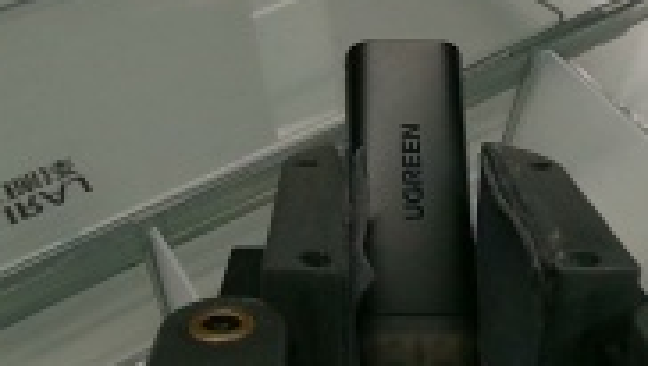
> What depth does the camera see the black USB stick seen at [414, 211] at, in centimetres? No need to be exact. Write numbers in words.
Ten centimetres.
> the camera and the point at [201, 33] less than 30 centimetres apart?
Yes.
> Tell me how far into the scene the point at [518, 239] sits, measured from the camera. Use centimetres. No need to be exact. Write numbers in words.
Eight centimetres.
> Identify the one closer to the camera: the point at [304, 282] or the point at [133, 115].
The point at [304, 282].
> Which sits further from the lens, the point at [646, 186] or the point at [97, 58]?
The point at [97, 58].
